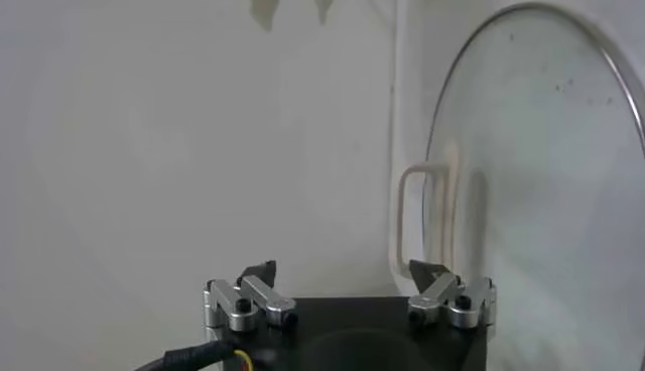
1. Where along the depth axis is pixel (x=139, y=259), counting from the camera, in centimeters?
Approx. 69.3 centimeters
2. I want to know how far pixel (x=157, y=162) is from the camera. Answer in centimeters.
Approx. 65.5 centimeters
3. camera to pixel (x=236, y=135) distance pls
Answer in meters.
Approx. 0.642 meters
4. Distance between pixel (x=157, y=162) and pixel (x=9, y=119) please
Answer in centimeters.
Approx. 29.2 centimeters
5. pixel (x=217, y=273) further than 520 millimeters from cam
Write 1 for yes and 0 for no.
1
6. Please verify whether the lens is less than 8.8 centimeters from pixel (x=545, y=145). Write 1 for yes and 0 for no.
0
